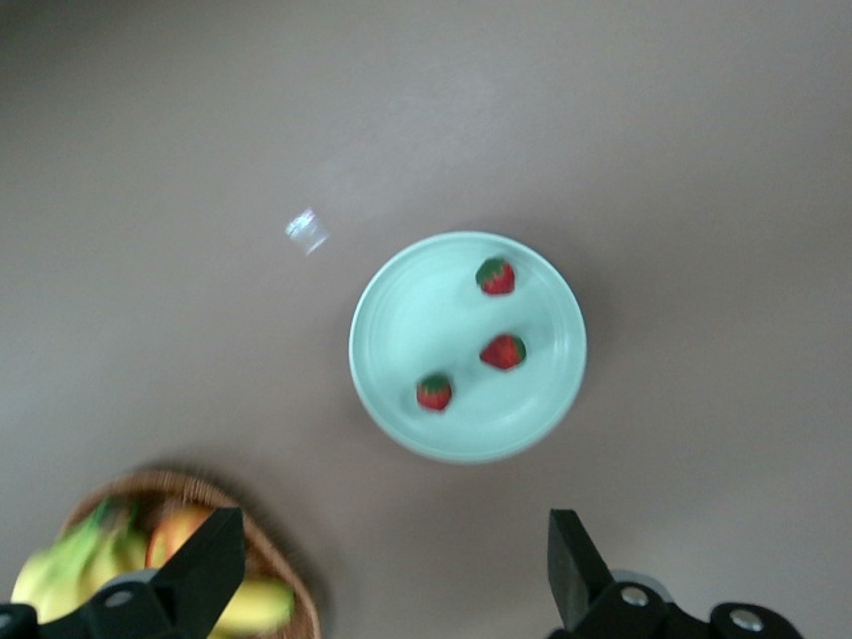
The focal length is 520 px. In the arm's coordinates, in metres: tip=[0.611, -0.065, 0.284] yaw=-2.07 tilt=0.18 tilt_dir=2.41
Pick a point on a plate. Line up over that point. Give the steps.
Plate: pixel (424, 320)
Spot straight below the gripper: (431, 310)
Gap right in the image ≈ -0.007 m
Gap up in the image ≈ -0.008 m
Image right, in the arm's axes = (cos(yaw), sin(yaw)) = (cos(-2.07), sin(-2.07)) = (-0.479, -0.878)
Image up, in the arm's axes = (-sin(yaw), cos(yaw)) = (0.878, -0.479)
Move = gap right × image right + gap up × image up = -0.007 × (-0.479, -0.878) + (-0.008) × (0.878, -0.479) = (-0.004, 0.010) m
Goal = tip + move = (0.611, -0.065) + (-0.004, 0.010) = (0.607, -0.055) m
Length of the move = √((-0.004)² + 0.010²) = 0.011 m
Lined up before moving (within 0.02 m)? 0.011 < 0.02, so yes
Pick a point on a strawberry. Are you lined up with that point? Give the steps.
Strawberry: pixel (495, 276)
Spot straight below the gripper: (431, 310)
Gap right in the image ≈ 0.052 m
Gap up in the image ≈ 0.034 m
Image right, in the arm's axes = (cos(yaw), sin(yaw)) = (cos(-2.07), sin(-2.07)) = (-0.479, -0.878)
Image up, in the arm's axes = (-sin(yaw), cos(yaw)) = (0.878, -0.479)
Move = gap right × image right + gap up × image up = 0.052 × (-0.479, -0.878) + 0.034 × (0.878, -0.479) = (0.005, -0.062) m
Goal = tip + move = (0.611, -0.065) + (0.005, -0.062) = (0.616, -0.127) m
Length of the move = √(0.005² + (-0.062)²) = 0.062 m
Lined up (within 0.02 m)? 0.062 ≥ 0.02, so no
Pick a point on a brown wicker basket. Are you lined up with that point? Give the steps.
Brown wicker basket: pixel (161, 491)
Spot straight below the gripper: (431, 310)
Gap right in the image ≈ -0.252 m
Gap up in the image ≈ -0.161 m
Image right, in the arm's axes = (cos(yaw), sin(yaw)) = (cos(-2.07), sin(-2.07)) = (-0.479, -0.878)
Image up, in the arm's axes = (-sin(yaw), cos(yaw)) = (0.878, -0.479)
Move = gap right × image right + gap up × image up = -0.252 × (-0.479, -0.878) + (-0.161) × (0.878, -0.479) = (-0.021, 0.298) m
Goal = tip + move = (0.611, -0.065) + (-0.021, 0.298) = (0.590, 0.233) m
Length of the move = √((-0.021)² + 0.298²) = 0.299 m
Lined up (within 0.02 m)? 0.299 ≥ 0.02, so no
